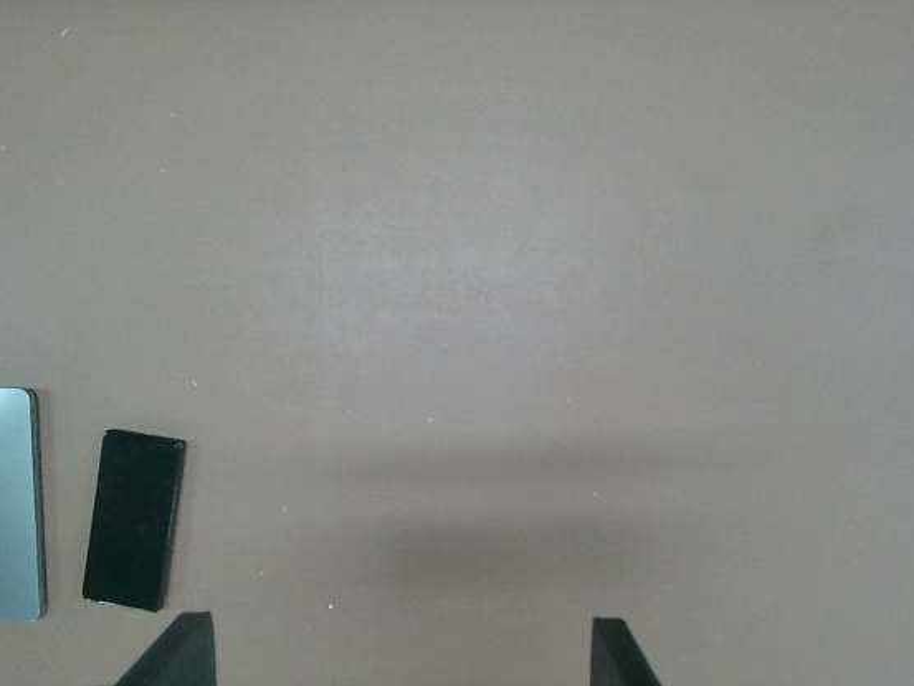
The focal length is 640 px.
The real width of the black phone seen at <141, 466> is roughly 0.074 m.
From one end to the other, the black phone seen at <141, 466> is roughly 0.154 m.
